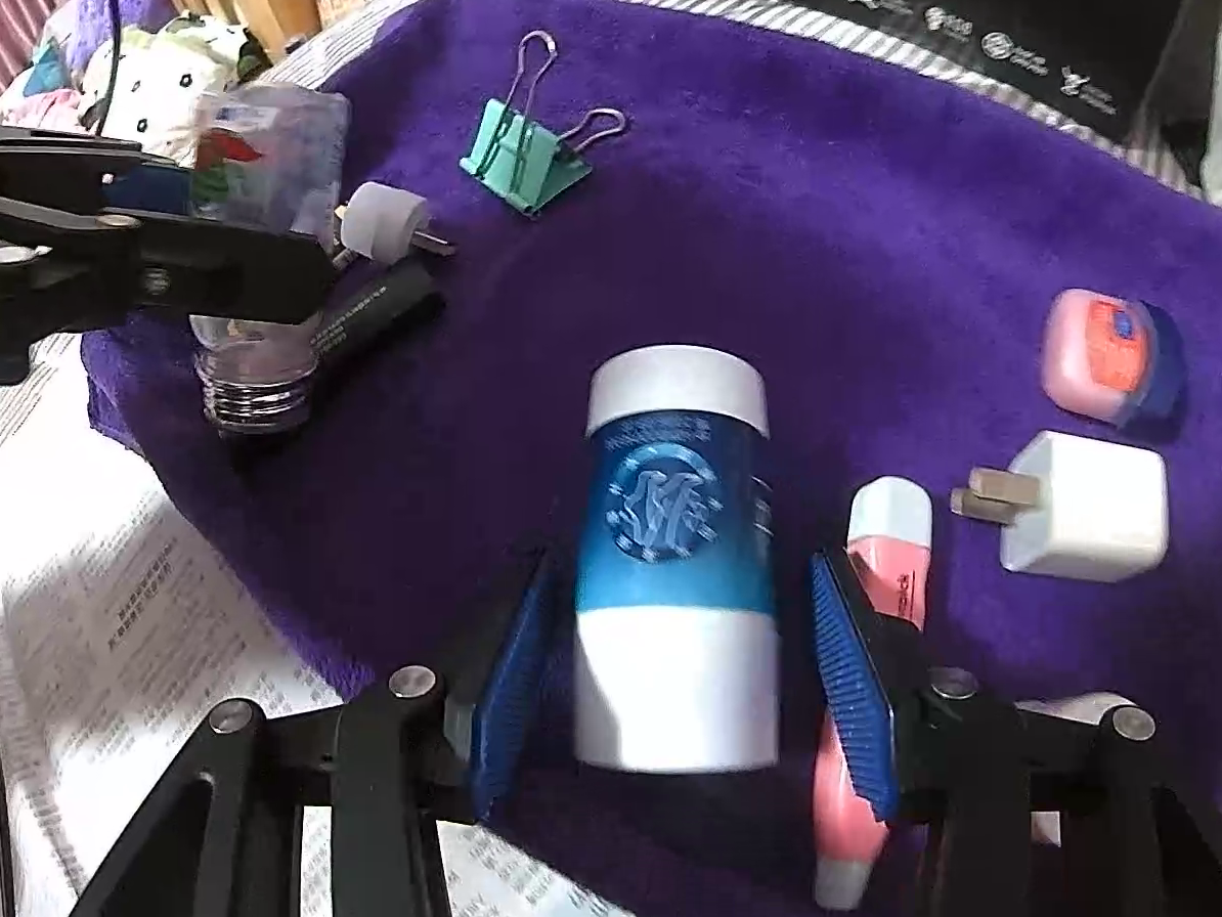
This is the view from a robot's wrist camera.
A string stretched from the blue-and-white tube at (x=678, y=566) to the pink stick at (x=893, y=572) would measure 5 cm.
The width across the blue-and-white tube at (x=678, y=566) works out to 3 cm.
In this photo, of the white adapter at (x=384, y=223) and the pink stick at (x=893, y=572), the one closer to the camera is the pink stick.
The camera is separated from the blue-and-white tube at (x=678, y=566) by 10 cm.
